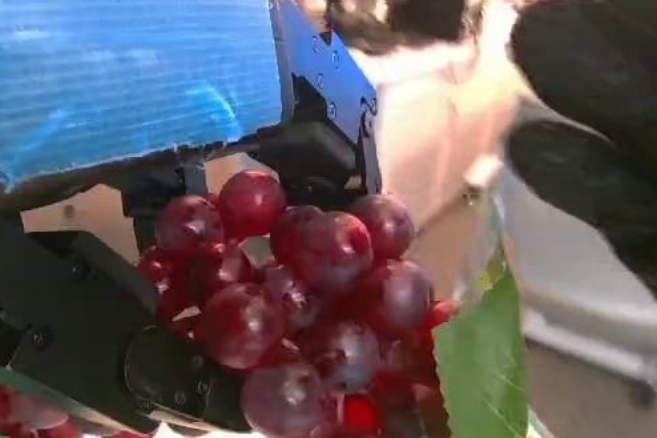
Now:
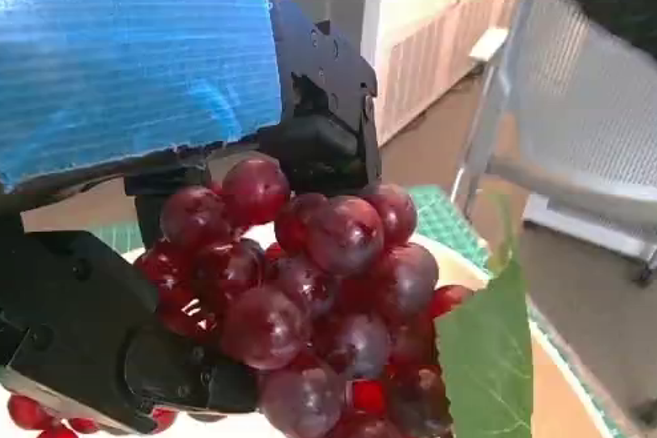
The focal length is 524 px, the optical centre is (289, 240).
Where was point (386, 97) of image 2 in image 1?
hidden
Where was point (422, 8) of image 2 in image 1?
[419, 136]
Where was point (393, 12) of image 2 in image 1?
[392, 138]
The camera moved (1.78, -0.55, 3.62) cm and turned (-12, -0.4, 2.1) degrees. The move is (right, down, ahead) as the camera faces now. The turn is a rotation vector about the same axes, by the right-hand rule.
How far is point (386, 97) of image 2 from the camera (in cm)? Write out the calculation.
Match in image 1: hidden, so can't triangulate
Depth by eye ≈ 204.3 cm
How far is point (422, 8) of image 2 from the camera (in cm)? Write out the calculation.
Match in image 1: (419, 136)
Lens distortion: small
With the camera's turn undone = (419, 136) rotated by (12, 0.4, -2.1) degrees = (426, 10)
Shift in x = 426 - 422 = 4 px, too small to triangulate
Depth by eye ≈ 192.1 cm
